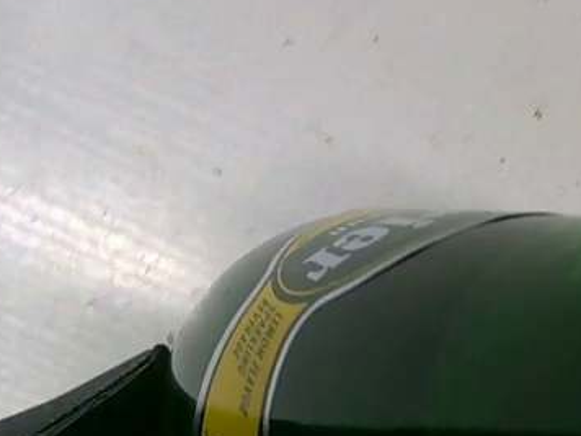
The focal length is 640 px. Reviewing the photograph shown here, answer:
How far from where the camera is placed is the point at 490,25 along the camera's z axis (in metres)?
0.223

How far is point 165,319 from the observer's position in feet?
0.591

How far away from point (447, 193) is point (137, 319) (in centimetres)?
10.2

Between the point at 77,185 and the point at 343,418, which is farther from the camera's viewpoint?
the point at 77,185

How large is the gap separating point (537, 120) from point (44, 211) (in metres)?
0.158

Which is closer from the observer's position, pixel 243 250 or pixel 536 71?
pixel 243 250

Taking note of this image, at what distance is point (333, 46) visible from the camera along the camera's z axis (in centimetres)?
21.0

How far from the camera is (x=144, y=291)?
181mm

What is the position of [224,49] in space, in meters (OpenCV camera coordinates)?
(-0.019, -0.050, 0.204)

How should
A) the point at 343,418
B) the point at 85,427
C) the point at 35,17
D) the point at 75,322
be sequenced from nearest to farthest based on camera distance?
the point at 343,418, the point at 85,427, the point at 75,322, the point at 35,17

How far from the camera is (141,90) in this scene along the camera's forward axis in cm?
19.6

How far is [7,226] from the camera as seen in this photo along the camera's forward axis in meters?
0.180

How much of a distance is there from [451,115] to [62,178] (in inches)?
4.74

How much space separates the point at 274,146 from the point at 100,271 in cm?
6.2

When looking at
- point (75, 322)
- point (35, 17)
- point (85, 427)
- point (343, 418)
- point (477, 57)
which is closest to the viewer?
point (343, 418)

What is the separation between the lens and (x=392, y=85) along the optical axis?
0.690 ft

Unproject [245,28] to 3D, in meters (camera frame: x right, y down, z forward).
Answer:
(-0.013, -0.058, 0.207)

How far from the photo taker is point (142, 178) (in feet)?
0.621

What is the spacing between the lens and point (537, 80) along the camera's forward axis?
0.221 m

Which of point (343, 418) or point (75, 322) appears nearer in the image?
point (343, 418)

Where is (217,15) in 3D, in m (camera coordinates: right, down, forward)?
(-0.021, -0.061, 0.206)

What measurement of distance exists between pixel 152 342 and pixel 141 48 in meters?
0.086
